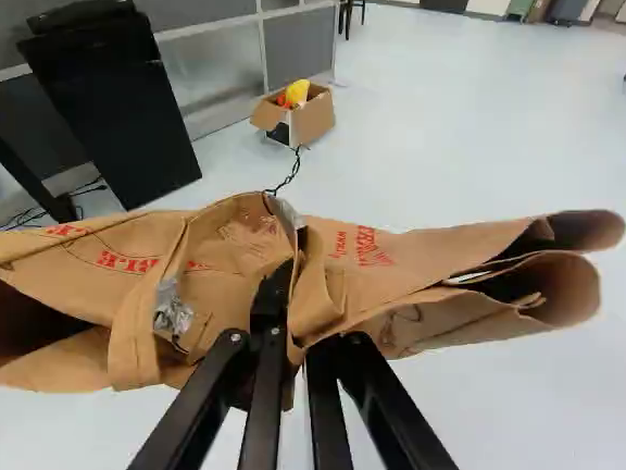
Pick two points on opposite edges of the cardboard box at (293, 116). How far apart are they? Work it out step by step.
Actual size ≈ 57.1 cm
Opposite edges: (254, 126), (333, 108)
Size in pixels = √((333 - 254)² + (126 - 108)²) = 81 px
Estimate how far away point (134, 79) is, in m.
1.085
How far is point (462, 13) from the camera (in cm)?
525.3
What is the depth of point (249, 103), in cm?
204.3
